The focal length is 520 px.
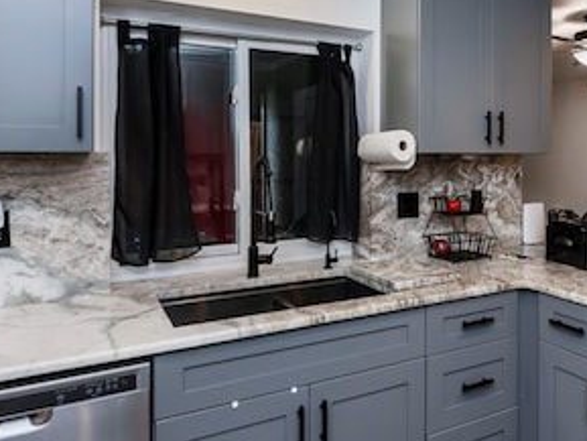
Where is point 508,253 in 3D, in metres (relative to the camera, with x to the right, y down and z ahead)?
(1.14, 0.17, 2.60)

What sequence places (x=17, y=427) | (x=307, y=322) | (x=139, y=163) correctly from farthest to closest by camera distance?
(x=139, y=163)
(x=307, y=322)
(x=17, y=427)

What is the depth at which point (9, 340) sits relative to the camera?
1604 millimetres

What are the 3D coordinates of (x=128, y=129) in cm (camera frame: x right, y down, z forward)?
(-62, -37, 210)

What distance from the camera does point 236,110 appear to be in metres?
2.37

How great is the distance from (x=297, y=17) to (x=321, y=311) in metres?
1.27

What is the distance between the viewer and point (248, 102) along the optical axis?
2389mm

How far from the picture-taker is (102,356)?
4.87ft

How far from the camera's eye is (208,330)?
1.59m

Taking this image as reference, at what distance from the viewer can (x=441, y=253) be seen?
2494 millimetres

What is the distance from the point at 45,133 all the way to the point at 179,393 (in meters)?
0.85

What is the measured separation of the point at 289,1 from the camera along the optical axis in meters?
2.16

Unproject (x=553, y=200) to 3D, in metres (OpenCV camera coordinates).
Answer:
(3.75, -0.29, 6.93)

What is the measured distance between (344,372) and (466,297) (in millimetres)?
553

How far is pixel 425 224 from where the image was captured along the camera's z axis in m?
2.61

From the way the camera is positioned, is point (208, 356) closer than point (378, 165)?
Yes

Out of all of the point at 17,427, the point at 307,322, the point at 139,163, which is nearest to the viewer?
the point at 17,427

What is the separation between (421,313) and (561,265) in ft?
2.70

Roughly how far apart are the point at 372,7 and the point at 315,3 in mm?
305

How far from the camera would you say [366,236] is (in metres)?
2.53

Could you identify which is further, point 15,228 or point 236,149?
point 236,149

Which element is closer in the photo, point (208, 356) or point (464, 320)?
point (208, 356)

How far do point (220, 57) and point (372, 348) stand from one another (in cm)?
142
